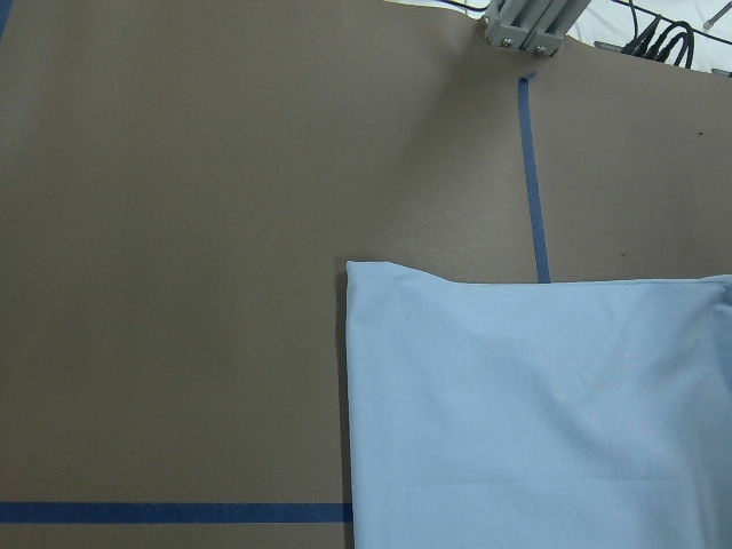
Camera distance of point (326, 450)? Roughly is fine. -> 0.32 m
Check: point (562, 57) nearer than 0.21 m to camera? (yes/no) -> No
